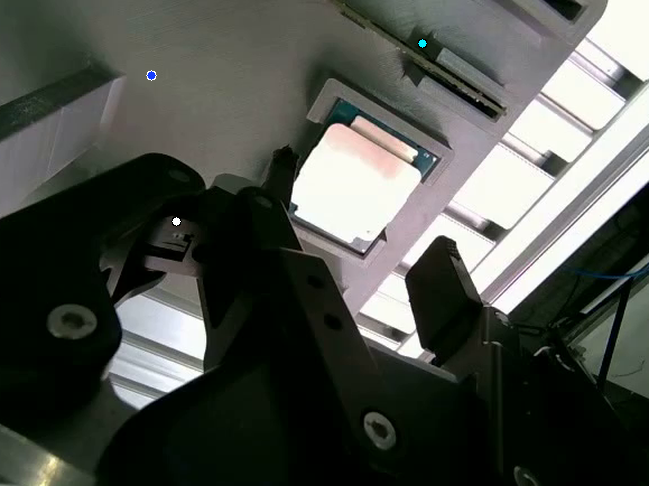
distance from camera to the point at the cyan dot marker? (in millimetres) 161
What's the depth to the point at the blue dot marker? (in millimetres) 168
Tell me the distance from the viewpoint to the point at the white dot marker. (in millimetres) 102
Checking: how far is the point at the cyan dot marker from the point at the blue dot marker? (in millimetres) 102
